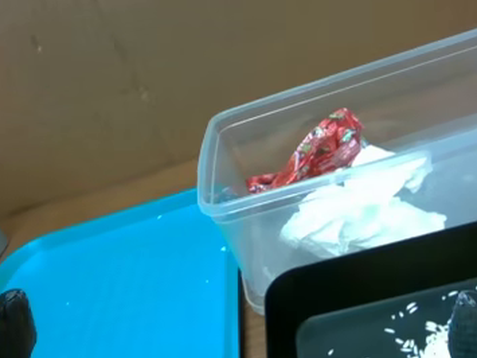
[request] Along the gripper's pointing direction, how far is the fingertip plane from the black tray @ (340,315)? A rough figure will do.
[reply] 16 centimeters
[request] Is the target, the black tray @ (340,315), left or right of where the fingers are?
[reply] right
